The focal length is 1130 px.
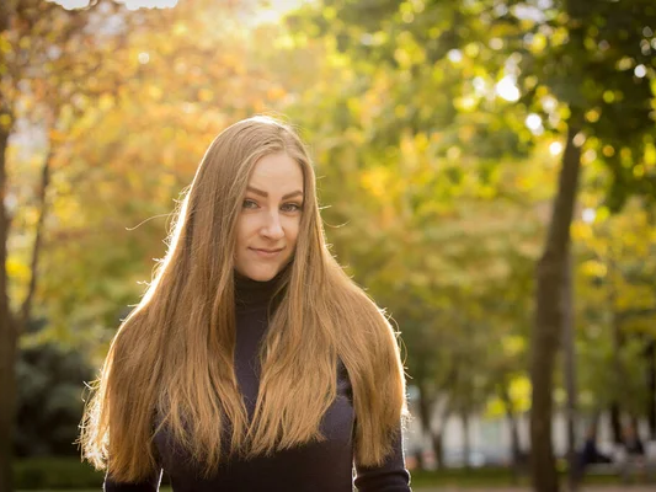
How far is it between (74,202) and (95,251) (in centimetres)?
217

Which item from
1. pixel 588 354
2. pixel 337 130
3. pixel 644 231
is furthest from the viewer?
pixel 588 354

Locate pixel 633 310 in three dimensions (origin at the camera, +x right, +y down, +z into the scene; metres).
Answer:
(7.58, 1.60, 28.05)

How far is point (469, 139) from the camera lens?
11.8 metres

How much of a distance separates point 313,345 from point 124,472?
1.87 ft

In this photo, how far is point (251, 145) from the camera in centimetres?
278

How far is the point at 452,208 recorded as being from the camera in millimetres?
18517

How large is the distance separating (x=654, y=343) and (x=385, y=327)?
3149 cm

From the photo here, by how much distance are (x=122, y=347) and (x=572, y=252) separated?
63.3ft

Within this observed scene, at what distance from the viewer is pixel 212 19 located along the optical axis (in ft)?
44.5

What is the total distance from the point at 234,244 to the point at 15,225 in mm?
12770

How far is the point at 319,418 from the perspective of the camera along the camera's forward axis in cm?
264

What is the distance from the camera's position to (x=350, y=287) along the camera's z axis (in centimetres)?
288

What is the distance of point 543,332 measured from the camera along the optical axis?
11.5 meters

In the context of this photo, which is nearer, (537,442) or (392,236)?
(537,442)

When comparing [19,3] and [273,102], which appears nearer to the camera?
[19,3]

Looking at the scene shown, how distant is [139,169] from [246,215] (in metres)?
13.2

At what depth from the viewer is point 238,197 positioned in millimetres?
2739

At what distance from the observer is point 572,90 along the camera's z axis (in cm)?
766

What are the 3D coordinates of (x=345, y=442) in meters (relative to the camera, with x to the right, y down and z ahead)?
(0.04, 0.47, 2.67)

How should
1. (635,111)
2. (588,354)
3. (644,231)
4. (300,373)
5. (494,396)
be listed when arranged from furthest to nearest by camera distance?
(494,396) > (588,354) > (644,231) > (635,111) > (300,373)

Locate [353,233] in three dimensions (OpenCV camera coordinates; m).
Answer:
(0.44, -0.22, 19.09)
